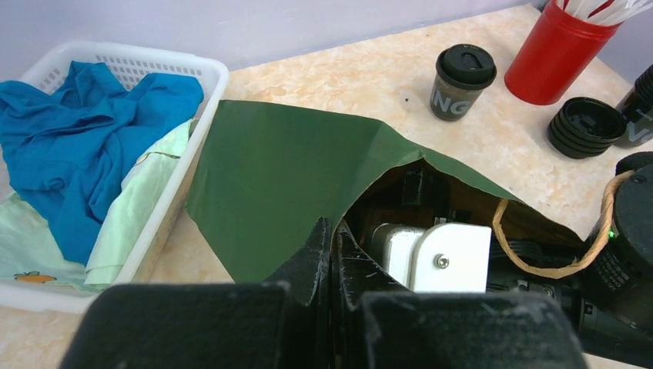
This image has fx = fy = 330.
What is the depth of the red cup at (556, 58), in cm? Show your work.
Real size ≈ 14.7 cm
Opposite edges: (530, 102), (580, 20)
Size in pixels = √((580 − 530)² + (102 − 20)²) = 96 px
Distance = focal length × real size / size in pixels = 330 × 14.7 / 96 = 50.5 cm
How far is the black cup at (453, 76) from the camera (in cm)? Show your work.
Real size ≈ 8.1 cm
Opposite edges: (436, 62), (477, 97)
Size in pixels = √((477 − 436)² + (97 − 62)²) = 54 px
Distance = focal length × real size / size in pixels = 330 × 8.1 / 54 = 49.5 cm
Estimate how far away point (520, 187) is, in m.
0.501
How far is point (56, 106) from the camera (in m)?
0.427
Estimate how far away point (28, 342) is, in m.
0.367
